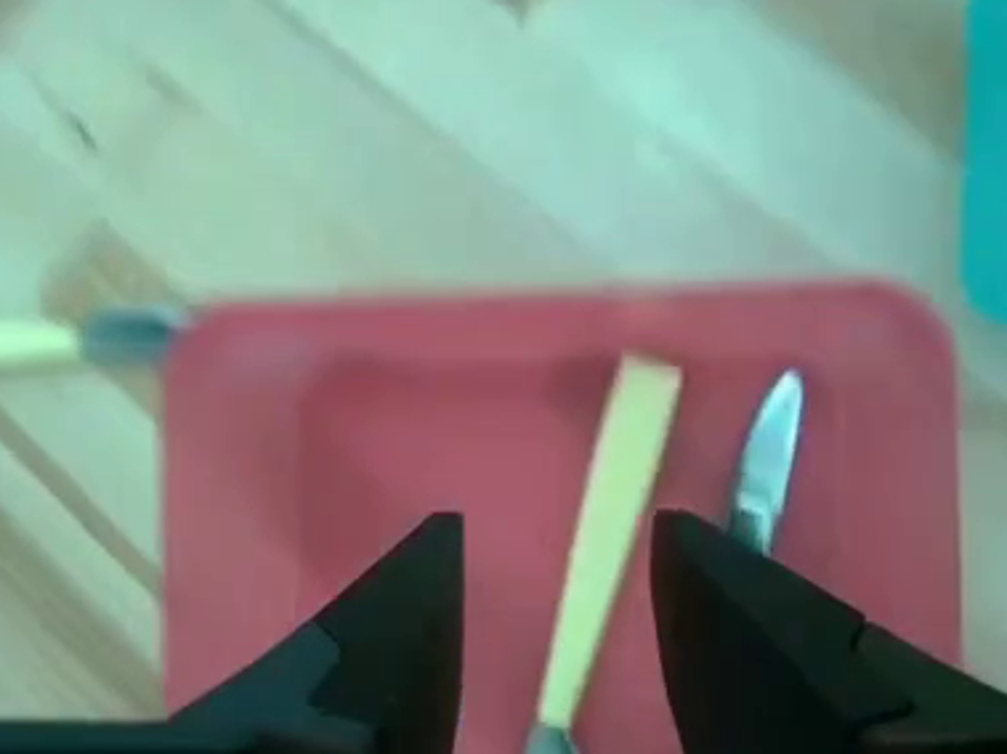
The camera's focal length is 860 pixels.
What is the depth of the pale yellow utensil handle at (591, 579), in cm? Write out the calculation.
True span ≈ 10.9 cm
Endpoints: (550, 723), (653, 363)
Span in the image = √((653 - 550)² + (723 - 363)²) = 374 px
Depth = focal length · true span / span in the image = 860 · 10.9 / 374 = 25.1 cm
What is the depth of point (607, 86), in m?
0.26
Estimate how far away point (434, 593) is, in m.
0.08
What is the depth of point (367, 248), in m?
0.28
